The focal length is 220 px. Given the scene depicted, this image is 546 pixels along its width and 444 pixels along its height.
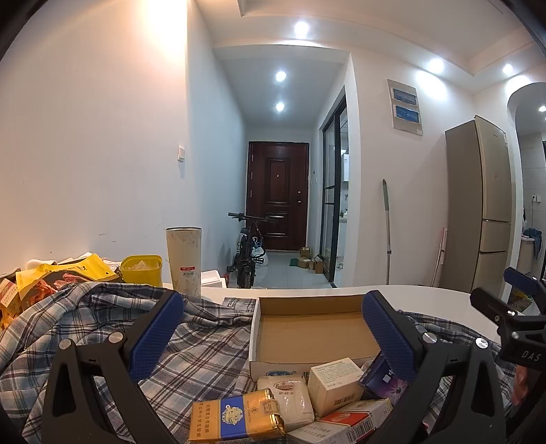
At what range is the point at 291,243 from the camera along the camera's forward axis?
4.276m

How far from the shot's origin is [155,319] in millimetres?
74

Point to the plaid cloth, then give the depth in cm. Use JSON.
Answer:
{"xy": [203, 346], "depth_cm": 27.5}

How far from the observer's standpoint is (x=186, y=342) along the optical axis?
0.289 metres

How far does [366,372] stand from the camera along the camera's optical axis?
0.527ft

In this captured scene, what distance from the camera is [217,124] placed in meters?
2.016

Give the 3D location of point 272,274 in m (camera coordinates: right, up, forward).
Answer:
(-0.007, -0.730, 2.922)

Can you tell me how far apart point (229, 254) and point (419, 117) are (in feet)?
9.185

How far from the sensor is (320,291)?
1.815 feet

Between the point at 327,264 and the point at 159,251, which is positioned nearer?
the point at 159,251

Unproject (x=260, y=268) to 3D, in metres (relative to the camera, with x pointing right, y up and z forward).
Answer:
(-0.191, -0.695, 3.172)

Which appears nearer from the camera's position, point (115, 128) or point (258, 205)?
point (115, 128)

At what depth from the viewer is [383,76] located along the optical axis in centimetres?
141.1

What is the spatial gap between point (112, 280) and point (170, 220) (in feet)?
2.966

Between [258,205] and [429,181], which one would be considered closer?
[429,181]

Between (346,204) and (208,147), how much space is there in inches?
68.23

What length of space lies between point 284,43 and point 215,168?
1.413m

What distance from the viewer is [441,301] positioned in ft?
1.385
